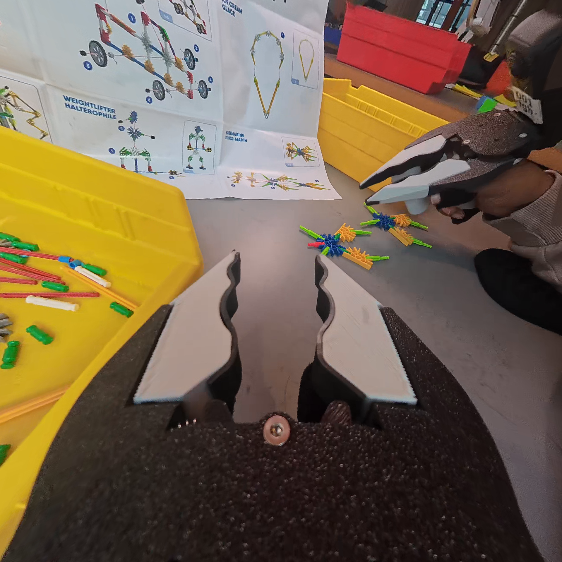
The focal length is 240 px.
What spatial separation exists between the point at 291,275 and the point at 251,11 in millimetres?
366

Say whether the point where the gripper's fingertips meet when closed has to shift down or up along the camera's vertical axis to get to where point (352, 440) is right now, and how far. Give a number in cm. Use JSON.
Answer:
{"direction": "down", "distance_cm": 4.9}

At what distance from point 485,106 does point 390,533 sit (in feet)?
2.902

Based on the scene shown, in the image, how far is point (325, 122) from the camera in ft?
1.408

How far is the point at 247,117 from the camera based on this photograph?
371mm

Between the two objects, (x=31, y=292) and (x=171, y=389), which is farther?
(x=31, y=292)

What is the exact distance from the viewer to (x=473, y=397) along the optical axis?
0.685 feet

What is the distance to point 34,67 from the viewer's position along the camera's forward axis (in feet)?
0.712

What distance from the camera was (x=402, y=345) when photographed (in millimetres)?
78

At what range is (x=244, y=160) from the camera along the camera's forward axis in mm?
383

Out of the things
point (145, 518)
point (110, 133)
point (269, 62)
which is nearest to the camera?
point (145, 518)

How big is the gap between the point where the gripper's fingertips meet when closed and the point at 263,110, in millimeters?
344

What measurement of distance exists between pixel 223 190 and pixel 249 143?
11.1 cm

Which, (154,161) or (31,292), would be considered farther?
(154,161)

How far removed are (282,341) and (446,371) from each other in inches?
5.80

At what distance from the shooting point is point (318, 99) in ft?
1.332

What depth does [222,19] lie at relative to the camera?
0.298 meters

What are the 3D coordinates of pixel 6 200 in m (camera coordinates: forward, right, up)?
(0.180, -0.210, 0.061)

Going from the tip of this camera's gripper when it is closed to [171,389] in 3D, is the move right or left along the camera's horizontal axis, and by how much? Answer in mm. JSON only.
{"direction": "left", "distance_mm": 30}

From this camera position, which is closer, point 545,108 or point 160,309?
point 160,309

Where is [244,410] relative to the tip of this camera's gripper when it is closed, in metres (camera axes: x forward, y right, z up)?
(0.014, -0.026, -0.106)

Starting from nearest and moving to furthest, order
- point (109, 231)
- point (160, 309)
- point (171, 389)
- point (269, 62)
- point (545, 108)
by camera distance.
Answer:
point (171, 389) → point (160, 309) → point (109, 231) → point (545, 108) → point (269, 62)

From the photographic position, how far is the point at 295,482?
4.4cm

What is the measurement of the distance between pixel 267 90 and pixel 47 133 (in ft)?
0.964

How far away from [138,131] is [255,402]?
0.345 m

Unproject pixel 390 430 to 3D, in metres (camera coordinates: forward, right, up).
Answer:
(0.056, 0.026, -0.035)

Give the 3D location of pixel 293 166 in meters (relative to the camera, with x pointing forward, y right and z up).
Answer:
(0.409, 0.021, 0.199)
